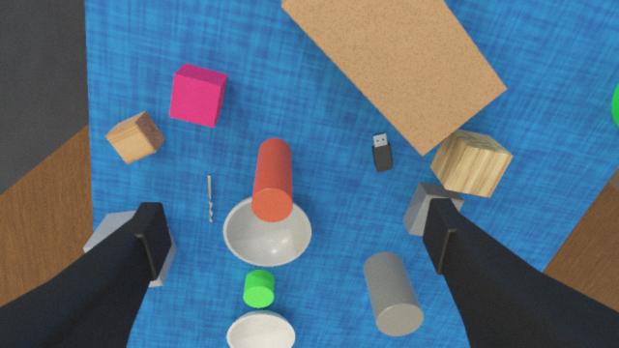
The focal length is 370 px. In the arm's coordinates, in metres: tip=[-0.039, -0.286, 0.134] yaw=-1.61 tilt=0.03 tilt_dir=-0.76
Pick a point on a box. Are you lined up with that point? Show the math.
Box: pixel (404, 61)
Where the gripper would land: (290, 54)
Error right in the image ≈ 0.079 m
Error up in the image ≈ 0.008 m
Image right, in the arm's axes = (cos(yaw), sin(yaw)) = (cos(-1.61), sin(-1.61)) = (-0.039, -0.999)
Image up, in the arm's axes = (-sin(yaw), cos(yaw)) = (0.999, -0.039)
Move = error right × image right + error up × image up = 0.079 × (-0.039, -0.999) + 0.008 × (0.999, -0.039) = (0.005, -0.079) m
Target = tip + move = (-0.039, -0.286) + (0.005, -0.079) = (-0.034, -0.365) m
Distance to move = √(0.005² + (-0.079)²) = 0.079 m
Lined up (within 0.02 m)? 0.079 ≥ 0.02, so no
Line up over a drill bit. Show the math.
Drill bit: pixel (210, 196)
Where the gripper would land: (290, 54)
Error right in the image ≈ -0.082 m
Error up in the image ≈ -0.135 m
Image right, in the arm's axes = (cos(yaw), sin(yaw)) = (cos(-1.61), sin(-1.61)) = (-0.039, -0.999)
Image up, in the arm's axes = (-sin(yaw), cos(yaw)) = (0.999, -0.039)
Move = error right × image right + error up × image up = -0.082 × (-0.039, -0.999) + (-0.135) × (0.999, -0.039) = (-0.132, 0.087) m
Target = tip + move = (-0.039, -0.286) + (-0.132, 0.087) = (-0.171, -0.199) m
Distance to move = √((-0.132)² + 0.087²) = 0.158 m
Already lined up (within 0.02 m)? 0.158 ≥ 0.02, so no
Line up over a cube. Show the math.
Cube: pixel (197, 95)
Where the gripper would land: (290, 54)
Error right in the image ≈ -0.072 m
Error up in the image ≈ -0.023 m
Image right, in the arm's axes = (cos(yaw), sin(yaw)) = (cos(-1.61), sin(-1.61)) = (-0.039, -0.999)
Image up, in the arm's axes = (-sin(yaw), cos(yaw)) = (0.999, -0.039)
Move = error right × image right + error up × image up = -0.072 × (-0.039, -0.999) + (-0.023) × (0.999, -0.039) = (-0.020, 0.073) m
Target = tip + move = (-0.039, -0.286) + (-0.020, 0.073) = (-0.059, -0.213) m
Distance to move = √((-0.020)² + 0.073²) = 0.076 m
Already lined up (within 0.02 m)? 0.076 ≥ 0.02, so no
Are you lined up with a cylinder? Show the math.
Cylinder: pixel (273, 182)
Where the gripper would land: (290, 54)
Error right in the image ≈ -0.015 m
Error up in the image ≈ -0.076 m
Image right, in the arm's axes = (cos(yaw), sin(yaw)) = (cos(-1.61), sin(-1.61)) = (-0.039, -0.999)
Image up, in the arm's axes = (-sin(yaw), cos(yaw)) = (0.999, -0.039)
Move = error right × image right + error up × image up = -0.015 × (-0.039, -0.999) + (-0.076) × (0.999, -0.039) = (-0.075, 0.018) m
Target = tip + move = (-0.039, -0.286) + (-0.075, 0.018) = (-0.114, -0.268) m
Distance to move = √((-0.075)² + 0.018²) = 0.077 m
Lined up (within 0.02 m)? 0.077 ≥ 0.02, so no
